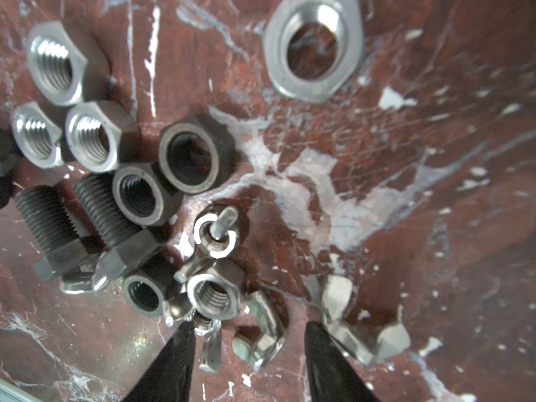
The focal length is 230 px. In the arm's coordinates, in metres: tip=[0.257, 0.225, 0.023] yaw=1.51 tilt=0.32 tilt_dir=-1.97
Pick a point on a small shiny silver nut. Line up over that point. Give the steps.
Small shiny silver nut: at (82, 64)
Where the gripper would land: (251, 312)
Offset right in the image ≈ -0.058 m
Offset up in the image ≈ 0.095 m
Image right, in the arm's axes = (cos(yaw), sin(yaw)) = (cos(1.51), sin(1.51)) = (0.061, 0.998)
Image up, in the arm's axes = (-sin(yaw), cos(yaw)) = (-0.998, 0.061)
Move = offset right * image right + offset up * image up = -0.058 * (0.061, 0.998) + 0.095 * (-0.998, 0.061) = (-0.098, -0.052) m
Goal = tip + move = (0.257, 0.225) + (-0.098, -0.052) = (0.159, 0.173) m
Distance to move = sqrt((-0.098)^2 + (-0.052)^2) = 0.111 m
Lined up already (within 0.02 m)? 0.111 >= 0.02, so no
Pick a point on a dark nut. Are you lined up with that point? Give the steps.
Dark nut: at (182, 163)
Where the gripper would land: (251, 312)
Offset right in the image ≈ -0.026 m
Offset up in the image ≈ 0.064 m
Image right, in the arm's axes = (cos(yaw), sin(yaw)) = (cos(1.51), sin(1.51)) = (0.061, 0.998)
Image up, in the arm's axes = (-sin(yaw), cos(yaw)) = (-0.998, 0.061)
Move = offset right * image right + offset up * image up = -0.026 * (0.061, 0.998) + 0.064 * (-0.998, 0.061) = (-0.065, -0.022) m
Goal = tip + move = (0.257, 0.225) + (-0.065, -0.022) = (0.192, 0.203) m
Distance to move = sqrt((-0.065)^2 + (-0.022)^2) = 0.069 m
Lined up (within 0.02 m)? 0.069 >= 0.02, so no
